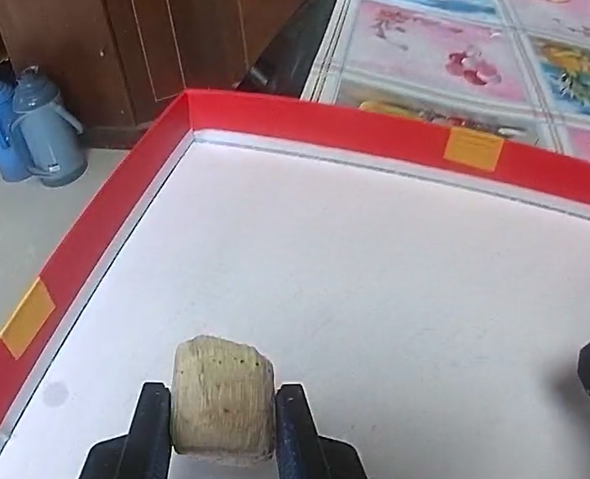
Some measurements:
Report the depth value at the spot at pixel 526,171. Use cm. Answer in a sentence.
In this image, the depth of the spot at pixel 526,171 is roughly 21.3 centimetres.
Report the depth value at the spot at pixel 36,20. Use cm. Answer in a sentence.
In this image, the depth of the spot at pixel 36,20 is roughly 126.9 centimetres.
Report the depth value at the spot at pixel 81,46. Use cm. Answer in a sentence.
In this image, the depth of the spot at pixel 81,46 is roughly 131.4 centimetres.
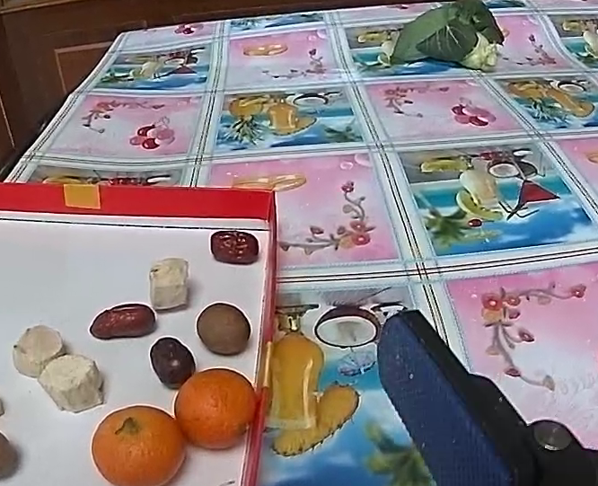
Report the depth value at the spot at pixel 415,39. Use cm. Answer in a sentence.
In this image, the depth of the spot at pixel 415,39 is roughly 57.6 centimetres.
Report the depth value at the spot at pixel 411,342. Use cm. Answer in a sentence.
In this image, the depth of the spot at pixel 411,342 is roughly 10.6 centimetres.
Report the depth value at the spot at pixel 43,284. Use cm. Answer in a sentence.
In this image, the depth of the spot at pixel 43,284 is roughly 28.9 centimetres.
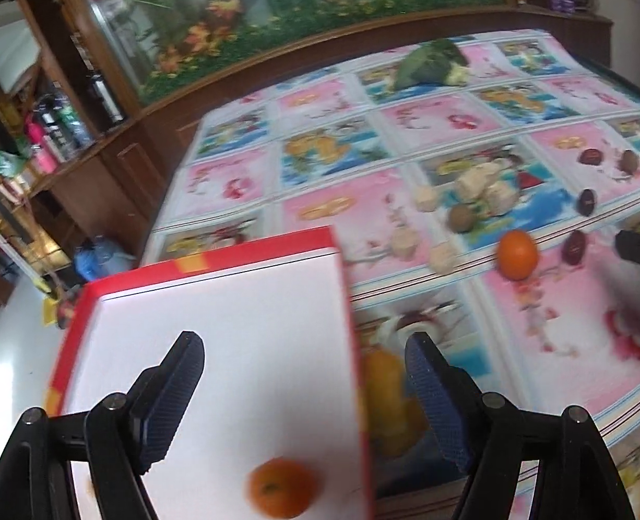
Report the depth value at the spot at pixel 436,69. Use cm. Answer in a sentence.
In this image, the depth of the spot at pixel 436,69 is roughly 39.6 centimetres.
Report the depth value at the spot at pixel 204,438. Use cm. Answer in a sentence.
In this image, the depth of the spot at pixel 204,438 is roughly 17.3 centimetres.
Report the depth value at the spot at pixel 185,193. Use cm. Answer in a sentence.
In this image, the depth of the spot at pixel 185,193 is roughly 39.1 centimetres.
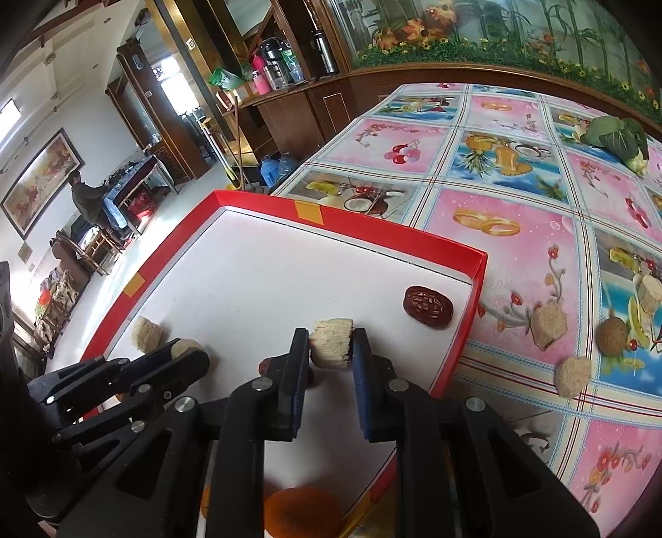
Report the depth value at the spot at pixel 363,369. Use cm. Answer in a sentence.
In this image, the depth of the spot at pixel 363,369 is roughly 8.7 centimetres.
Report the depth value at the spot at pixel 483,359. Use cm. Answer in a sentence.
In this image, the depth of the spot at pixel 483,359 is roughly 10.8 centimetres.
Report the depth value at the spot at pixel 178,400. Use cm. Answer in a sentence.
In this image, the depth of the spot at pixel 178,400 is roughly 6.4 centimetres.
